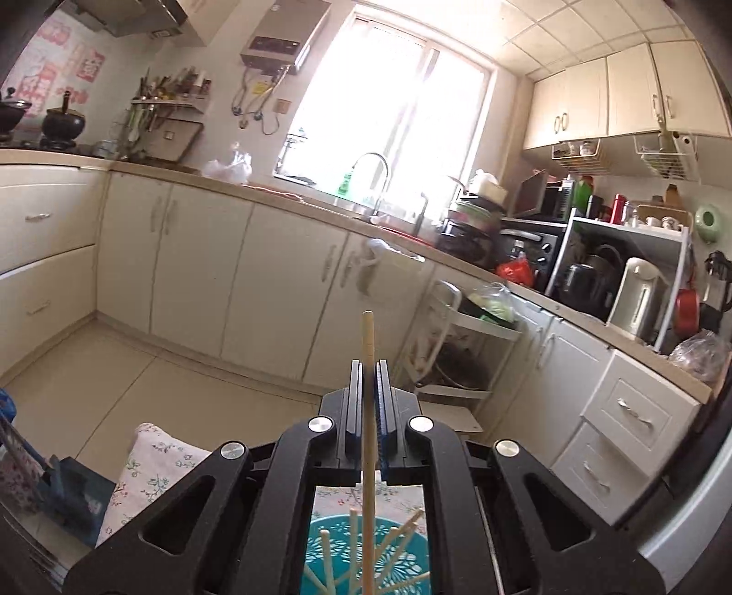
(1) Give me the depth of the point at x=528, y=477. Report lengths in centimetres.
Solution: 5.4 centimetres
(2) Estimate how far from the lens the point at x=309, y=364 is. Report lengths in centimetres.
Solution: 116.5 centimetres
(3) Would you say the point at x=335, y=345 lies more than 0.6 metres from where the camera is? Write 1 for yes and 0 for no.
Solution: 1
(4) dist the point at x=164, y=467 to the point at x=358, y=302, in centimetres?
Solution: 91.8 centimetres
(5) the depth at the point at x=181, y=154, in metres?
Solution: 1.147 metres
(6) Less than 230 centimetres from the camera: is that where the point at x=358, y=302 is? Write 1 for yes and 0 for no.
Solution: 1
